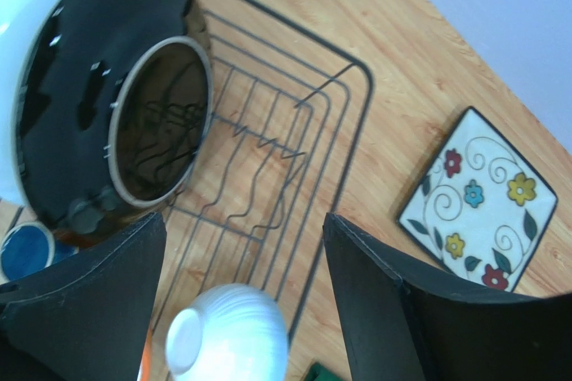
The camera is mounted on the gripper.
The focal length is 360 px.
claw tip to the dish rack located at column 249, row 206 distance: 28 centimetres.
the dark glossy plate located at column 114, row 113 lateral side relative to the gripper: Left.
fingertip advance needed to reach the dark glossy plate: 10 centimetres.
